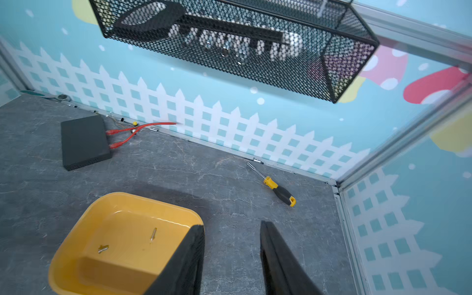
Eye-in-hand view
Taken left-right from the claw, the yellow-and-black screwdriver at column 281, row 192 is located fifteen centimetres to the right.
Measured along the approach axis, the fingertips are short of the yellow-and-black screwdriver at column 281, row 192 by thirty-three centimetres.
